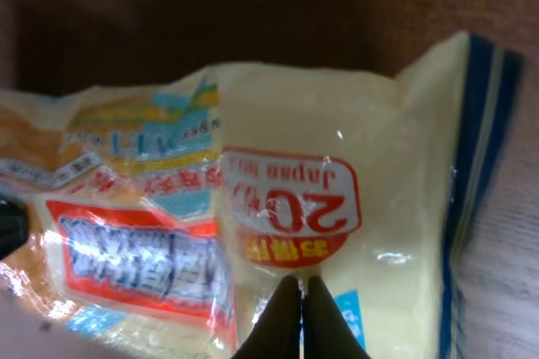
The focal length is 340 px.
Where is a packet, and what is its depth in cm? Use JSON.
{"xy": [255, 173], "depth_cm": 10.8}
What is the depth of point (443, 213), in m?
0.115
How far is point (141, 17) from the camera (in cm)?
12.7
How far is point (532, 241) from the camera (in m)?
0.110
